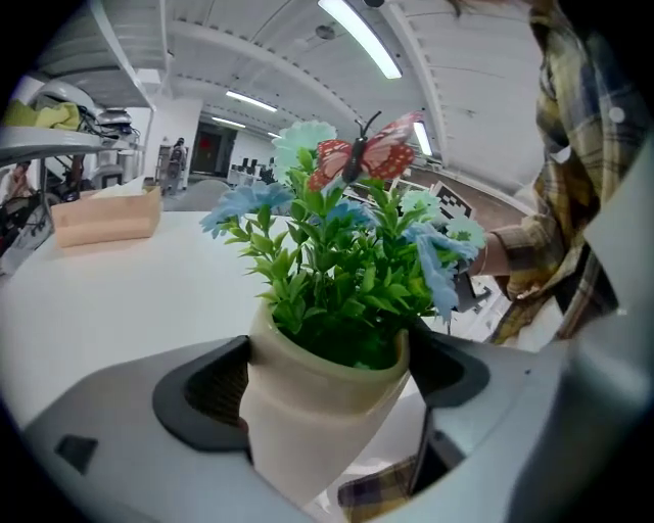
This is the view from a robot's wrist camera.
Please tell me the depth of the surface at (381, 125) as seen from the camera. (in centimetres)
284.6 cm
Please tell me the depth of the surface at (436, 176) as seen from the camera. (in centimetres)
341.9 cm
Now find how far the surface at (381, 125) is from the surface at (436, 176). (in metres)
2.000 m
